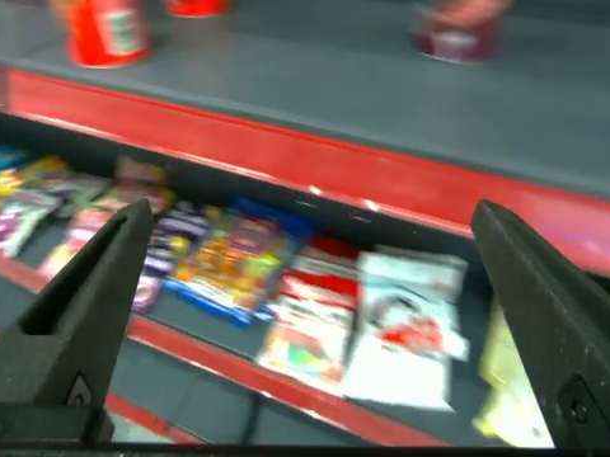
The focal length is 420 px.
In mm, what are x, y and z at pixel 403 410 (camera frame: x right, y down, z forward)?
(132, 246, 573)

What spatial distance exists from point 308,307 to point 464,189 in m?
0.414

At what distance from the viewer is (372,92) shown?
0.329 metres

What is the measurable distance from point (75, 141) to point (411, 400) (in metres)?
0.868

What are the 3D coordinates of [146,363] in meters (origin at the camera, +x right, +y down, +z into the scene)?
(-0.400, 0.343, 1.038)

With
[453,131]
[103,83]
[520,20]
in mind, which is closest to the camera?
[453,131]

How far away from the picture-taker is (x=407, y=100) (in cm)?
31.9

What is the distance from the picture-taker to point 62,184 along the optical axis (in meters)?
0.901

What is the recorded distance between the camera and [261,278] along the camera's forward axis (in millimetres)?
684

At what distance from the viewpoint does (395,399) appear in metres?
0.577

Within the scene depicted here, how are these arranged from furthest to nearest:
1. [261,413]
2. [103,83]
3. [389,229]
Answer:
[261,413]
[389,229]
[103,83]

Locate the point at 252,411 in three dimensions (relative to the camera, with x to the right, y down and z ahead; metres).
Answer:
(-0.123, 0.428, 0.969)

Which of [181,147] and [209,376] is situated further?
[209,376]

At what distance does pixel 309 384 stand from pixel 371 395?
0.087 metres

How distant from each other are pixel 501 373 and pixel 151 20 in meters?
0.635

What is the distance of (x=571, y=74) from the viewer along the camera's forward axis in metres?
0.362

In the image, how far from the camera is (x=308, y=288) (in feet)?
2.154

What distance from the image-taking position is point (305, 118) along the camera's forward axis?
0.292 metres

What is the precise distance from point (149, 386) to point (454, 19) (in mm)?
997

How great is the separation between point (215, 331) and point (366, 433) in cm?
26.4

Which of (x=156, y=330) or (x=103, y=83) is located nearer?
(x=103, y=83)

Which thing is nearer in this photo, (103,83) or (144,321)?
(103,83)

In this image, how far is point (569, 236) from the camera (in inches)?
9.82
